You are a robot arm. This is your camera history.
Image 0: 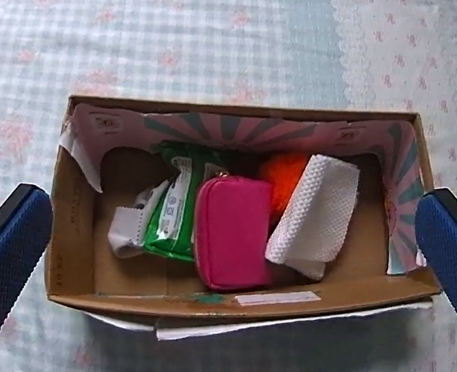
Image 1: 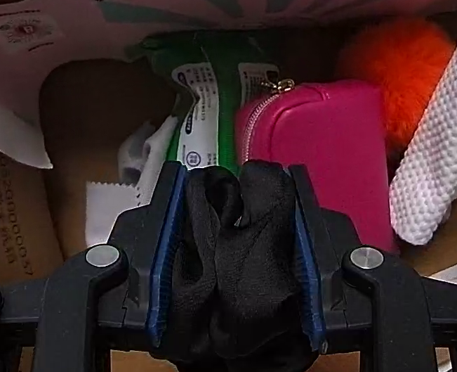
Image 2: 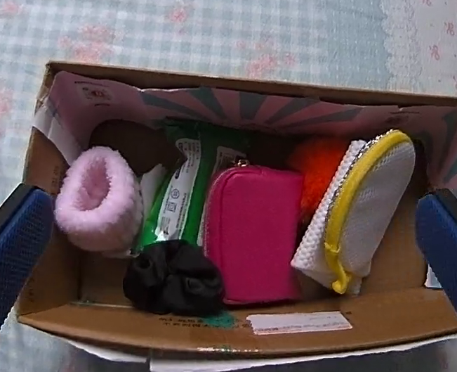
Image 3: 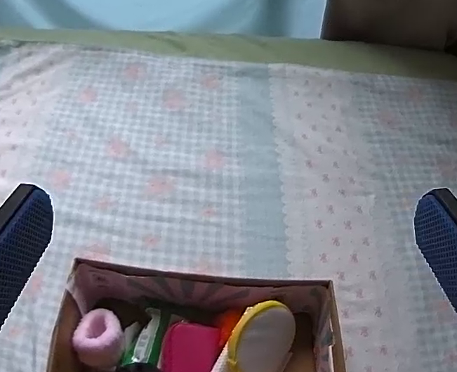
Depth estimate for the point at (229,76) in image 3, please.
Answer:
~34.5 in.
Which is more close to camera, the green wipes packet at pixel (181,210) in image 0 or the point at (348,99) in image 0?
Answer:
The green wipes packet at pixel (181,210) in image 0.
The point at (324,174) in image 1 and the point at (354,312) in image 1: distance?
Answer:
~4.3 in.
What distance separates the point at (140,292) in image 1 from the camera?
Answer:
~3.2 in.
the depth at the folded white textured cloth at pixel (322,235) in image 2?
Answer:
~11.2 in.
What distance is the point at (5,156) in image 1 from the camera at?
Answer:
~6.7 in.
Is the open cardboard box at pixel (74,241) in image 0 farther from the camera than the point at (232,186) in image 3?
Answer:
No.
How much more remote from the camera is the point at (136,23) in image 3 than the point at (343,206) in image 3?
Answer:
~19.3 in.
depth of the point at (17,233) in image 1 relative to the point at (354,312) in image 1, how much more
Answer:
~3.8 in.
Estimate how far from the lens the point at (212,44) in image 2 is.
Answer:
~14.8 in.
